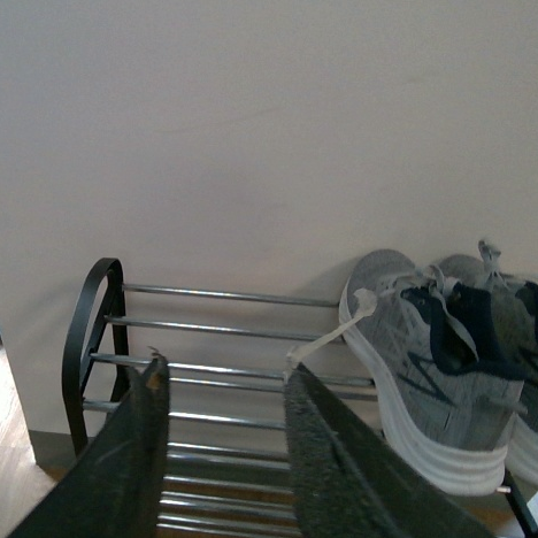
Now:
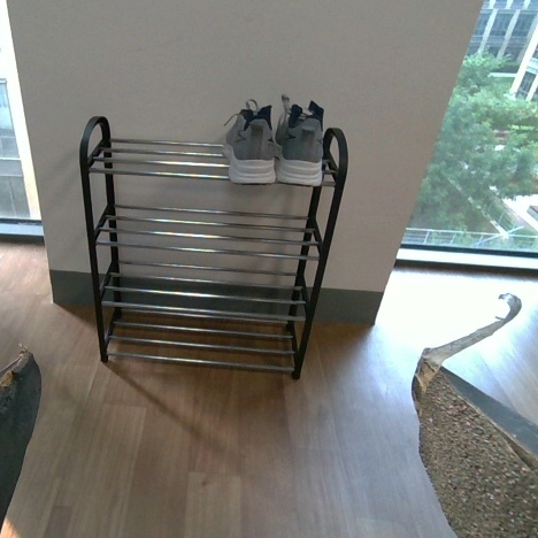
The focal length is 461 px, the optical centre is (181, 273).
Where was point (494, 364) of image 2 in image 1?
hidden
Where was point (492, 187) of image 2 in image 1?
hidden
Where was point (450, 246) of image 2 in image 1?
hidden
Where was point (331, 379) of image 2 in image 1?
hidden
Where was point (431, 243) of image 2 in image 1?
hidden
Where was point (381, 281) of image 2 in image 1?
hidden
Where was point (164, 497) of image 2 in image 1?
out of view
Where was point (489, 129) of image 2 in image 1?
hidden
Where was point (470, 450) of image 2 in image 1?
on the gripper
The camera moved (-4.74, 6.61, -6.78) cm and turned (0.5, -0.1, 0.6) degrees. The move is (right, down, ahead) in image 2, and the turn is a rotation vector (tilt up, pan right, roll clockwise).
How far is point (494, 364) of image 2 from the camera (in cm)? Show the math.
In image 1: hidden, so can't triangulate
Depth by eye ~ 109.2 cm
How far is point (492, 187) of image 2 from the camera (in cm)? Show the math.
In image 1: hidden, so can't triangulate
Depth by eye ~ 142.5 cm
